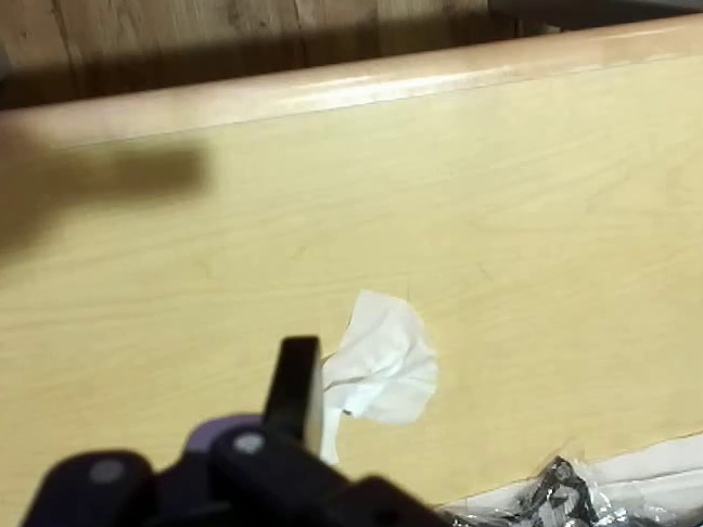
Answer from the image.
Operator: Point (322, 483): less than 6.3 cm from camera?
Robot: No
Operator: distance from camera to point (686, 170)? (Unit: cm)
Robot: About 64.7 cm.
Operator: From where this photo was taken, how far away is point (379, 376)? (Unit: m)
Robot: It's roughly 0.661 m from the lens.
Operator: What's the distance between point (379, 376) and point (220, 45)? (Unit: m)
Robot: 0.850 m or so.
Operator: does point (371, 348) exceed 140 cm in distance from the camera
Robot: No
